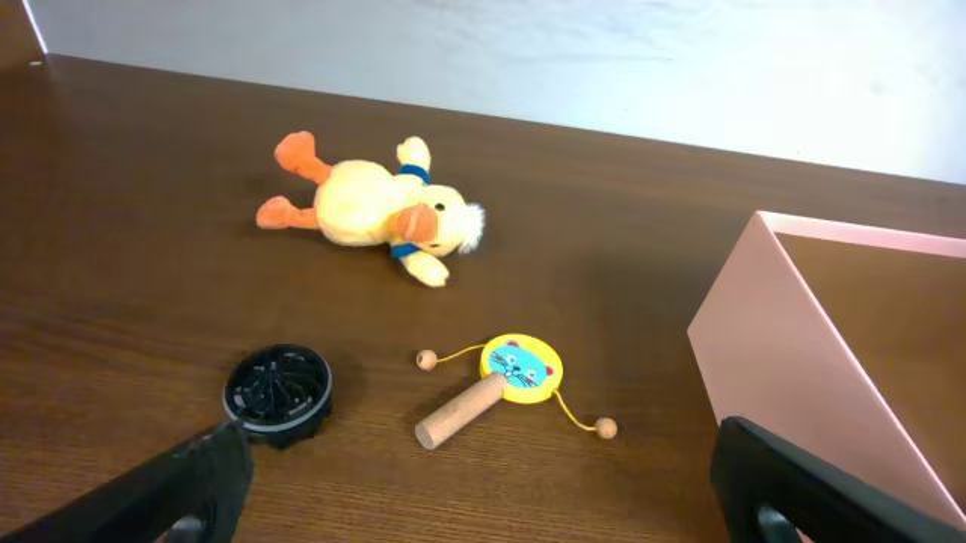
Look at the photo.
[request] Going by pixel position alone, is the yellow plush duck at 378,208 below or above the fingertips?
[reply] above
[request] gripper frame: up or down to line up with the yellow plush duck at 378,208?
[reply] down
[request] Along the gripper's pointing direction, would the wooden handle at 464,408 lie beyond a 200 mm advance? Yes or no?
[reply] no
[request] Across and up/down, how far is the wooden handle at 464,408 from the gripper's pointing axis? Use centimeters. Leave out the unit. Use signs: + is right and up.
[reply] -1.0, -10.5
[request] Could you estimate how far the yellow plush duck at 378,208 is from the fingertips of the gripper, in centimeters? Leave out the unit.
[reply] 26.4
